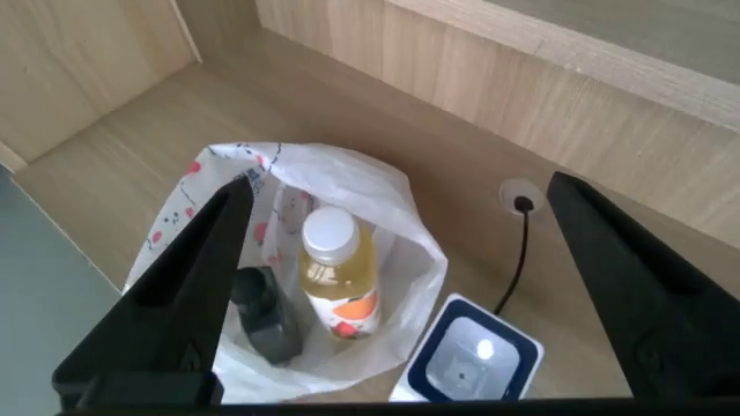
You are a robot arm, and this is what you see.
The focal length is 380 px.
> I need to know which of point (125, 195) and point (274, 149) is farther from the camera. Tell me briefly.
That would be point (125, 195).
> Camera distance of point (391, 53) (centimetres)? Tell me briefly.
Roughly 58.0 centimeters from the viewpoint.
> If you measured from the camera, would point (154, 20) or point (238, 374) be closer? Tell me briefly.
Pretty sure it's point (238, 374).
> Give me the depth of point (295, 45). Use centimetres. Tell me briefly.
About 69.9 centimeters.
> how far away is point (678, 187) from the camera in this shot
Use centimetres. Tell me briefly.
Looks like 44.4 centimeters.
> What's the straight distance from point (154, 20) over to point (295, 45) (centimetres)? Tell me briefly.
Approximately 22.9 centimeters.
